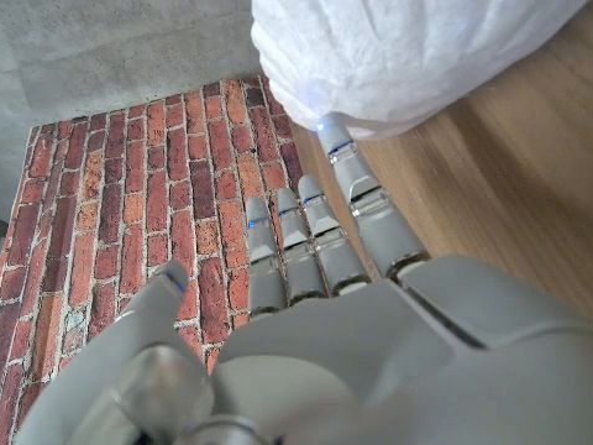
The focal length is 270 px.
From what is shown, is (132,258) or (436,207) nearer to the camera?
(436,207)

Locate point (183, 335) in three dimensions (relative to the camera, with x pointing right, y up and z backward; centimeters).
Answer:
(-25.6, -23.4, -58.1)

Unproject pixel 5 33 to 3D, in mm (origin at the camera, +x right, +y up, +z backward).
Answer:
(-812, 487, -662)

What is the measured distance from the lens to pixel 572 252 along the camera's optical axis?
5.47 inches

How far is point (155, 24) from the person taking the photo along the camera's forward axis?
75.3 centimetres

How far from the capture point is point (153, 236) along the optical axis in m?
0.69

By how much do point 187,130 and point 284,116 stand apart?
318 millimetres

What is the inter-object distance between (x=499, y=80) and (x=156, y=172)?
82.5 cm

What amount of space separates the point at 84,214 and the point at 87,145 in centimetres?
26.2

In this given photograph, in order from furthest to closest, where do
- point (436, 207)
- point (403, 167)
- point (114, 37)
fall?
1. point (114, 37)
2. point (403, 167)
3. point (436, 207)

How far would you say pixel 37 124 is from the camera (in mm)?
874

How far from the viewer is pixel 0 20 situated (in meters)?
0.64

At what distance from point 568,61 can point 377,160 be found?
0.19 metres

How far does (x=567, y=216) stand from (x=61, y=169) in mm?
1098

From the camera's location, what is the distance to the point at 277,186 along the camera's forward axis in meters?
0.77

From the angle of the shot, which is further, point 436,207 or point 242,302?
point 242,302

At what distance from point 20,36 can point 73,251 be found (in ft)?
1.92

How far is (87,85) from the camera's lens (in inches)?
32.62

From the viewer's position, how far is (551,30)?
4.94 inches

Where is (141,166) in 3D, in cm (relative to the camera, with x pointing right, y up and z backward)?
(-48.2, 16.1, -79.2)

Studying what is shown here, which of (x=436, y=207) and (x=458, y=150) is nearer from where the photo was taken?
(x=458, y=150)

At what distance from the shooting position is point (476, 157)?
177 mm

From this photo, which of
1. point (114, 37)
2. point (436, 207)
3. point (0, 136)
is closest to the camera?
point (436, 207)
